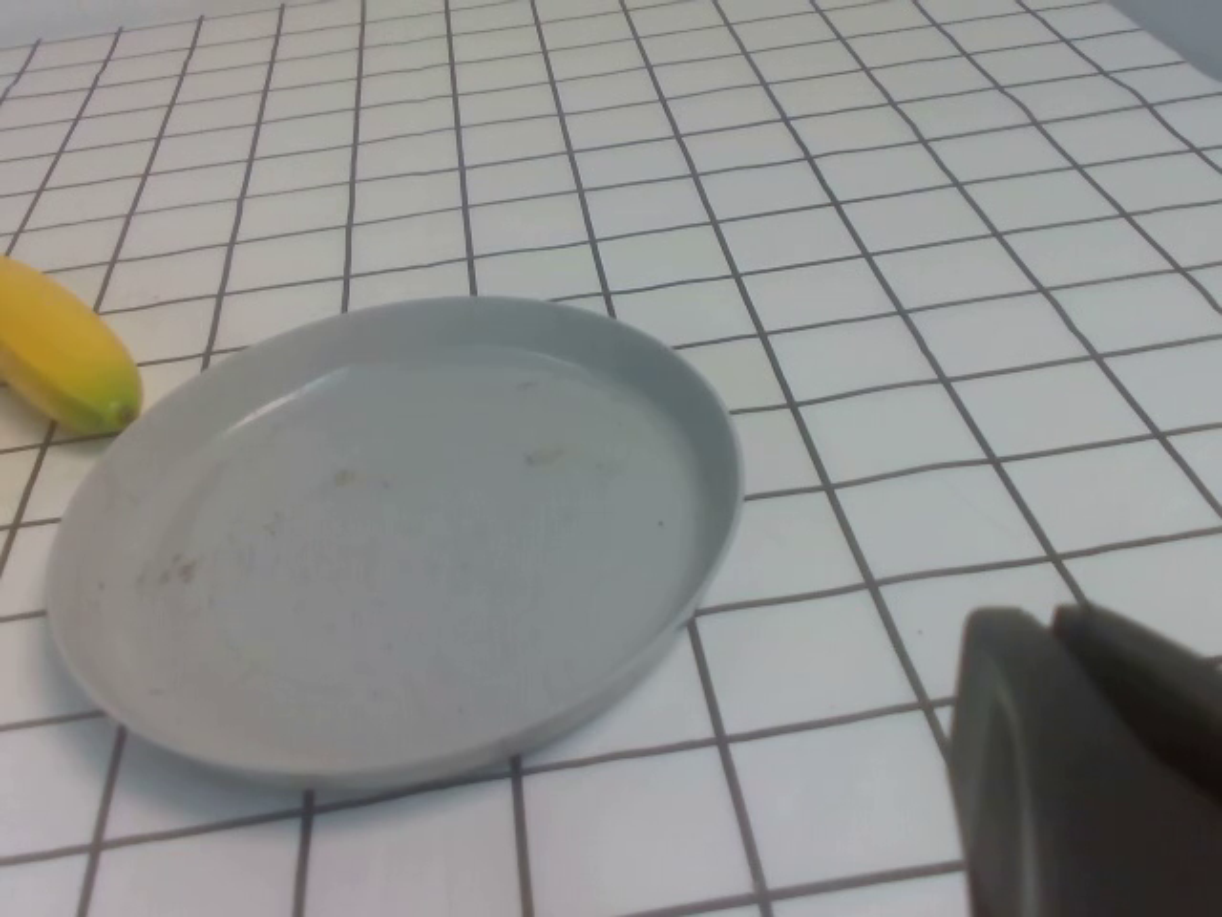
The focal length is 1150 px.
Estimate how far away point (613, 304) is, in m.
0.43
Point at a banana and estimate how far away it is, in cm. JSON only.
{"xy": [65, 362], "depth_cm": 37.7}
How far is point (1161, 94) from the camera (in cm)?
51.6
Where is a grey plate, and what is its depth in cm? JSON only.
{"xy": [413, 533], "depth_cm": 33.9}
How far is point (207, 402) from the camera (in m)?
0.38
